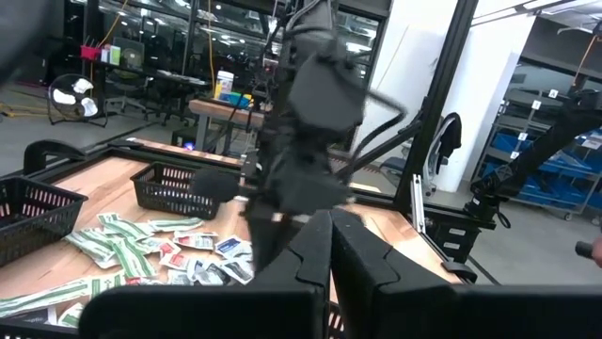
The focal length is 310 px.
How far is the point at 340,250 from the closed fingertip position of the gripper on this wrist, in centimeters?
2.6

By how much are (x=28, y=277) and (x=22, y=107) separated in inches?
179.04

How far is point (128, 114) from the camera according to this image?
4371 millimetres

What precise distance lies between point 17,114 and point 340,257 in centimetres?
456.3

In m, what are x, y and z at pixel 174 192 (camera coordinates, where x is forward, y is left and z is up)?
(0.503, 0.213, -0.033)

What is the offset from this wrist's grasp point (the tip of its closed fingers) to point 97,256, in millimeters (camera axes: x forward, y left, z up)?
(254, 258, -82)

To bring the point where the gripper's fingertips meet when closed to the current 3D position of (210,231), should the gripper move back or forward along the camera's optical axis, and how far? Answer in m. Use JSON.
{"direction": "forward", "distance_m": 0.381}

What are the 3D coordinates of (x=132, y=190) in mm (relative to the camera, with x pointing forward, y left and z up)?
(562, 317, -34)

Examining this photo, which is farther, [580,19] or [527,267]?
[580,19]

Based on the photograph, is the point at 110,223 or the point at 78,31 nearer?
the point at 110,223

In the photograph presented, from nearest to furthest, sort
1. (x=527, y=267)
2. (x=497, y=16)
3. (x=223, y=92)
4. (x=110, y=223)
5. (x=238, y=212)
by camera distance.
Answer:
(x=110, y=223) → (x=238, y=212) → (x=223, y=92) → (x=527, y=267) → (x=497, y=16)

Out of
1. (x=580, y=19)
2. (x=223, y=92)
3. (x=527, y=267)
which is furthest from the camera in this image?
(x=580, y=19)

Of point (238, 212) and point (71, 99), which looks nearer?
point (238, 212)

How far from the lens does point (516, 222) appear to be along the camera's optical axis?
3680 mm

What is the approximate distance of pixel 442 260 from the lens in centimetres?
58.4

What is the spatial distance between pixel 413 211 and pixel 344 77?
55.9cm

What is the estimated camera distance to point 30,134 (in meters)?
2.91

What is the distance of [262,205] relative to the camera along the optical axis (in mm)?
280

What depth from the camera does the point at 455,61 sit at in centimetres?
69.2

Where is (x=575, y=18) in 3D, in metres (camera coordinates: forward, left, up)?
(3.646, -3.282, 1.855)

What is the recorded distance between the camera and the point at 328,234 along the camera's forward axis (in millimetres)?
82

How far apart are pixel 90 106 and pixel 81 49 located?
2.062ft

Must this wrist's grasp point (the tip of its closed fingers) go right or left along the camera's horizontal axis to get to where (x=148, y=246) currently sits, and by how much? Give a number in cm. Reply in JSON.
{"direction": "left", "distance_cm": 21.8}

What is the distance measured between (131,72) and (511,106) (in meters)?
4.57

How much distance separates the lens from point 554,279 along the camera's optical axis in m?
2.46

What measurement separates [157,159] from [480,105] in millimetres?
3685

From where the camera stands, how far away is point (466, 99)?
3439 millimetres
